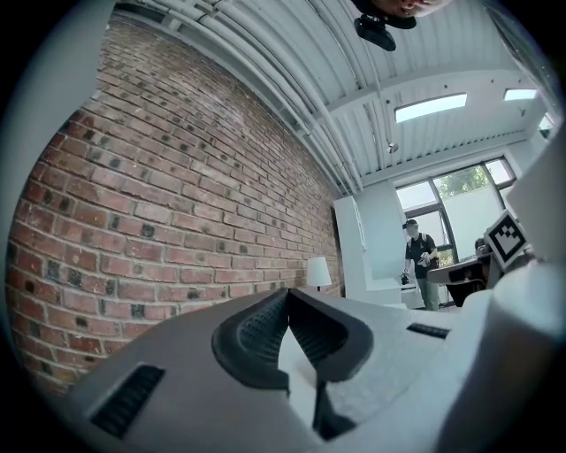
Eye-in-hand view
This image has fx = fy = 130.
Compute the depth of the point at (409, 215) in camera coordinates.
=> roughly 2162 millimetres
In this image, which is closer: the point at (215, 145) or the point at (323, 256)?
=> the point at (215, 145)
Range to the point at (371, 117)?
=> roughly 1387 millimetres
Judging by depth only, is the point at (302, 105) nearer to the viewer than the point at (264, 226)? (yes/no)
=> no
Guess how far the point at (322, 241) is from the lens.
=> roughly 1250 millimetres
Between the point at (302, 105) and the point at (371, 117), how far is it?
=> roughly 1166 millimetres
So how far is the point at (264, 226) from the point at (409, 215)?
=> roughly 3053 millimetres
